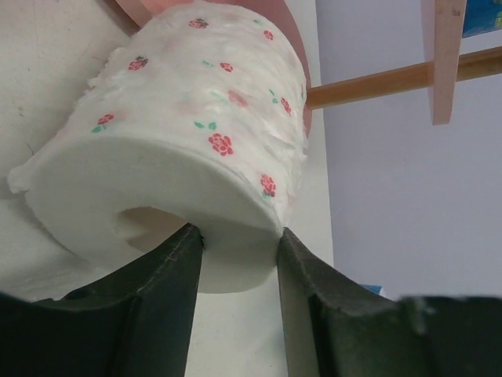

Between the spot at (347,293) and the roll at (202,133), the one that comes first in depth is the spot at (347,293).
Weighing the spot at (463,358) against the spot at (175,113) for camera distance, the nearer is the spot at (463,358).
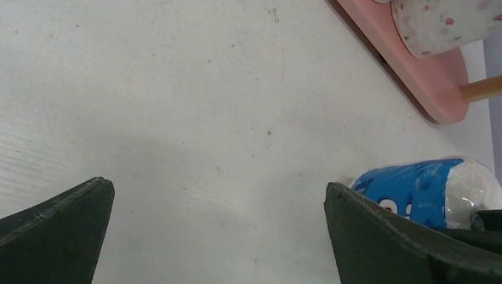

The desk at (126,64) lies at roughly 0.26 m from the camera.
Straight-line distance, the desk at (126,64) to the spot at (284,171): 0.17 m.
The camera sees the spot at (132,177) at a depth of 0.25 m.
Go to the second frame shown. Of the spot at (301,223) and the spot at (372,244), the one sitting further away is the spot at (301,223).
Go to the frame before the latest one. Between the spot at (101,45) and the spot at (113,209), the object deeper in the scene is the spot at (101,45).
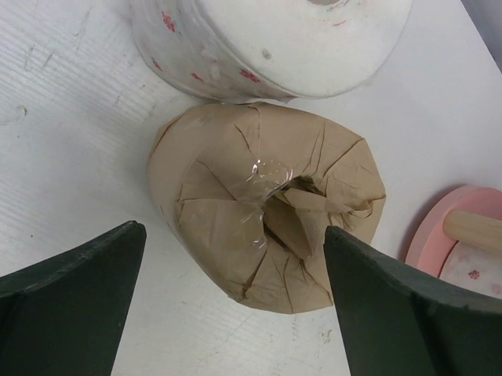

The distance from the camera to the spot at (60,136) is 0.21 m.
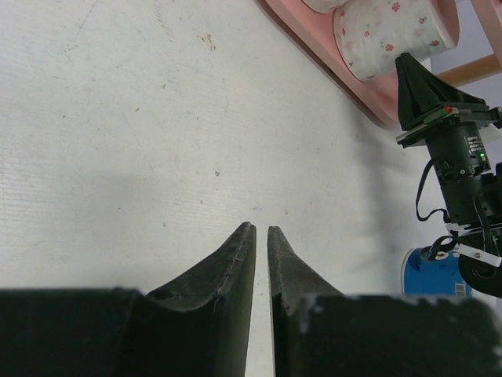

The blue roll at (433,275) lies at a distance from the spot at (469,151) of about 0.21 m.
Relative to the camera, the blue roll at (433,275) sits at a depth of 0.47 m.
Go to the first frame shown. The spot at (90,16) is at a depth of 0.20 m.
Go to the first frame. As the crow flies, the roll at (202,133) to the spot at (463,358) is 0.09 m.
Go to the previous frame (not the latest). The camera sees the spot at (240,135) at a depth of 0.14 m.
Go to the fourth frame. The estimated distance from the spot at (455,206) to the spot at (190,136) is 0.30 m.
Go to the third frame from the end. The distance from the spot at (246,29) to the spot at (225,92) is 0.07 m.
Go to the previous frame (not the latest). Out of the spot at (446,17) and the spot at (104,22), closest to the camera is the spot at (104,22).
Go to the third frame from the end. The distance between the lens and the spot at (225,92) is 0.32 m.
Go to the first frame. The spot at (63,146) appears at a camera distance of 0.11 m.
